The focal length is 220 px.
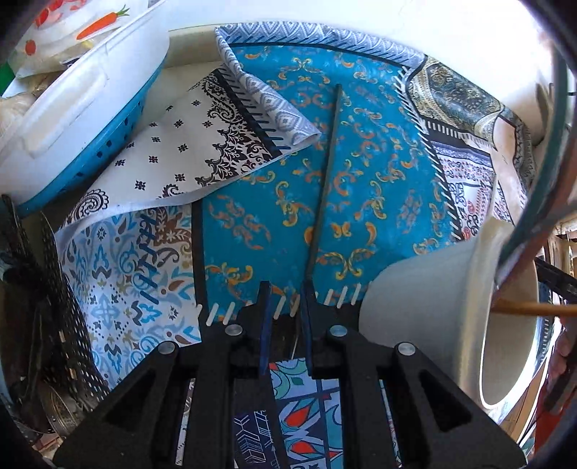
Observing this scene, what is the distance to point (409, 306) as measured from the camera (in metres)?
0.089

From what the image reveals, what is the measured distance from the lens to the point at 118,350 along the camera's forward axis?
0.098 meters

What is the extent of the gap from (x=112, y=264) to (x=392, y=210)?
0.205 m

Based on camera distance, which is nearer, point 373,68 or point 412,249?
point 412,249

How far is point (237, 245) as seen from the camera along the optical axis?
0.432 ft

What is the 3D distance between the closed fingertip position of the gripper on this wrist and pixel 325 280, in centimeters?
2.4

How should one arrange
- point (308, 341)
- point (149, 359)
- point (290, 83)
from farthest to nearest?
point (290, 83) → point (308, 341) → point (149, 359)

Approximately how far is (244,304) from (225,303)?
1.1cm

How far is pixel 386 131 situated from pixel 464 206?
0.119 meters

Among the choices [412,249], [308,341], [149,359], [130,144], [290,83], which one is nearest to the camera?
[149,359]

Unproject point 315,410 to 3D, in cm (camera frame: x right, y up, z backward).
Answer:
(1.7, -11.8, -11.1)

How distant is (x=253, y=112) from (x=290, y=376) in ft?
0.624

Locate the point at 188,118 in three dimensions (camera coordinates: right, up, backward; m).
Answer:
(-0.074, 0.084, -0.135)

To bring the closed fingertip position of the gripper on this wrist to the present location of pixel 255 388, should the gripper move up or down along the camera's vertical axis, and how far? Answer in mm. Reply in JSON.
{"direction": "down", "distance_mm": 61}

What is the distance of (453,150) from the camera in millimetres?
204

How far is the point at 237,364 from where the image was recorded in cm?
6.3

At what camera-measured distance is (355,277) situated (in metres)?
0.140

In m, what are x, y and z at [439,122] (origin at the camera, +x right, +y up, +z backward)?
(0.198, 0.145, -0.215)

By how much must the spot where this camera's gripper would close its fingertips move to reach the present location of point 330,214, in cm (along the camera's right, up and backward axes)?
(2.8, 4.7, -1.7)

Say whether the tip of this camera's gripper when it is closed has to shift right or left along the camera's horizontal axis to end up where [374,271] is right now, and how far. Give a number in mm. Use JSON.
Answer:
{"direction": "right", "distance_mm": 59}

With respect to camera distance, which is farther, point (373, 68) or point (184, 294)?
point (373, 68)

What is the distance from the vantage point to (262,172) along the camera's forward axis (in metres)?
0.147

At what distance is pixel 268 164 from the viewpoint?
5.86 inches

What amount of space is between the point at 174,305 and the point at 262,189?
0.093 m

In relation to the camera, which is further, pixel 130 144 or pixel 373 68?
pixel 373 68

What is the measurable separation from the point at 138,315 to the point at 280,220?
112 mm

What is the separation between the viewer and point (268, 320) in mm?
87
